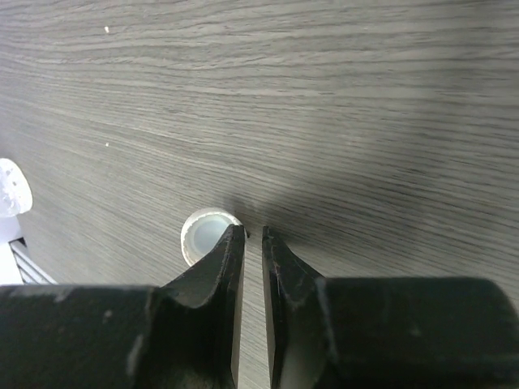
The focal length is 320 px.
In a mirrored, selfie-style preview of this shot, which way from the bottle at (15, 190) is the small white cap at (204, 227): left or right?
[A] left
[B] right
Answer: A
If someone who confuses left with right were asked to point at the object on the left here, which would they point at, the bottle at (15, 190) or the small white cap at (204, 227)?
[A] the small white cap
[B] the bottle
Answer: A
